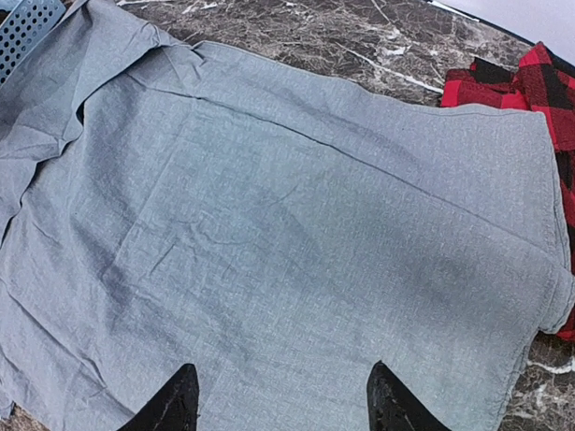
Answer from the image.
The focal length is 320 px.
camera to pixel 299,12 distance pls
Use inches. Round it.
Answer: 11 in.
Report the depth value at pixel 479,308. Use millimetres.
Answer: 175 mm.
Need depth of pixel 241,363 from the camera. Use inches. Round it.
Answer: 8 in.
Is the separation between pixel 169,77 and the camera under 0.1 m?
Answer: No.
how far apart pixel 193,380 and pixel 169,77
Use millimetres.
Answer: 278 mm.
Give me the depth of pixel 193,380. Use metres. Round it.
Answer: 0.09 m.
